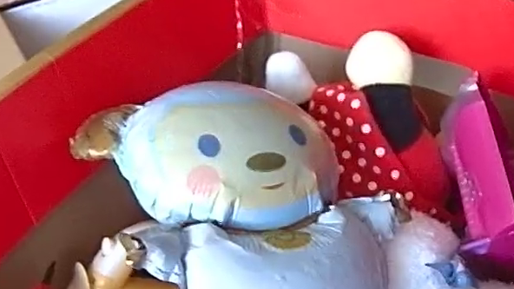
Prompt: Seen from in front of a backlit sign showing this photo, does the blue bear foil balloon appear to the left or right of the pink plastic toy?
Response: Left

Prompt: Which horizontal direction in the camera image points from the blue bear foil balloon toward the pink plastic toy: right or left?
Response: Right

